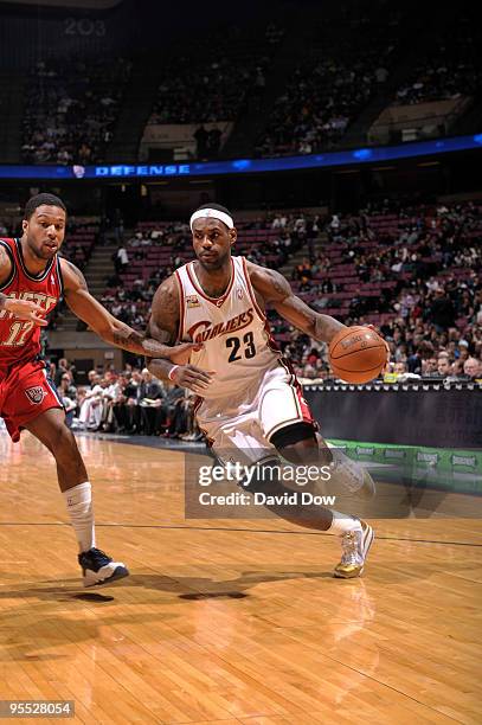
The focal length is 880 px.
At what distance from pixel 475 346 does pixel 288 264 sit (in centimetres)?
1399

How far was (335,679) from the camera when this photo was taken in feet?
9.18

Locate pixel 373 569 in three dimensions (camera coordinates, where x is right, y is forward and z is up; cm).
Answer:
(70, 464, -108)

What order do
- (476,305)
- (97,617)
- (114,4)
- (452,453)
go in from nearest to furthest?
(97,617), (452,453), (476,305), (114,4)

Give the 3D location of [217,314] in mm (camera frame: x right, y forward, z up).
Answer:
(-121, 4535, 246)

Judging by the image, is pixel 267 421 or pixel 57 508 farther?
pixel 57 508

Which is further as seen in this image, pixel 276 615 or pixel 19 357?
pixel 19 357

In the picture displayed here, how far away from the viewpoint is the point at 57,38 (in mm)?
34281

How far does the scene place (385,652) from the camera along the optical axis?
3.10 m

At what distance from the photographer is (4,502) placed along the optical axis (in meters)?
7.55

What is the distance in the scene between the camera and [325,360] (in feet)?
53.2

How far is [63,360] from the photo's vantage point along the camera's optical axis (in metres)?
20.5

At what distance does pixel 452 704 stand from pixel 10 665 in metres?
1.45

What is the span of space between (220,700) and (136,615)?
120 centimetres

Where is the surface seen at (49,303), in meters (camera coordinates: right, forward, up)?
(-0.96, 4.44, 0.29)

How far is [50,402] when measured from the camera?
14.3ft

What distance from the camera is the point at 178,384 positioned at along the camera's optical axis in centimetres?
405

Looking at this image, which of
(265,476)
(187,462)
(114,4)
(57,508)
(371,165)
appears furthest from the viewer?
(114,4)

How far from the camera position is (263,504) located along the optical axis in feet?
14.5

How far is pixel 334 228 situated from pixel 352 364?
22.6m

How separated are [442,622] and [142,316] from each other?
70.7 ft

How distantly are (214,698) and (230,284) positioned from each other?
7.86 feet
